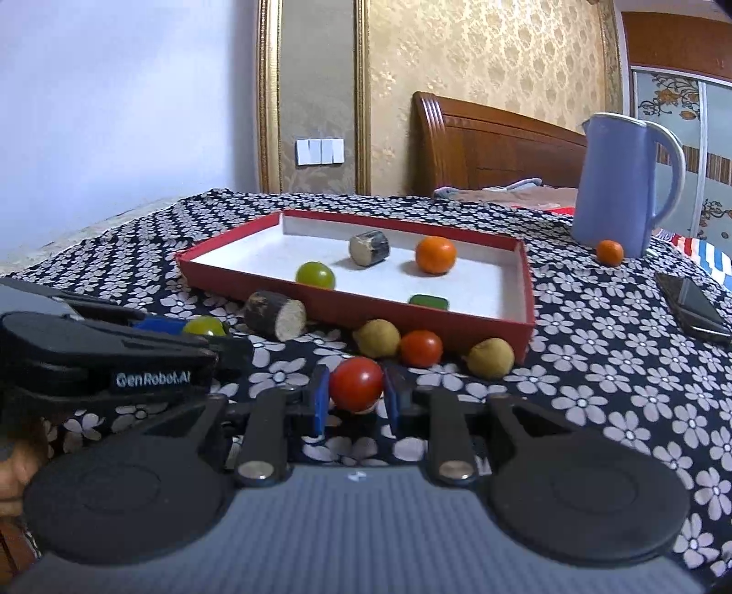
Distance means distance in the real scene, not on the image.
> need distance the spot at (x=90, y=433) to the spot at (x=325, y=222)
366mm.
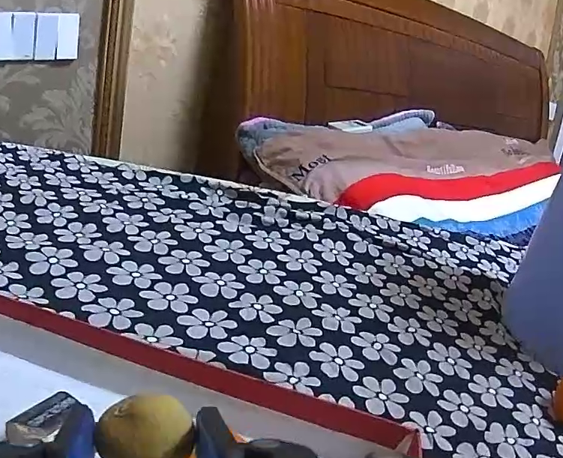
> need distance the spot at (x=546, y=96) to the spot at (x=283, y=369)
2491mm.
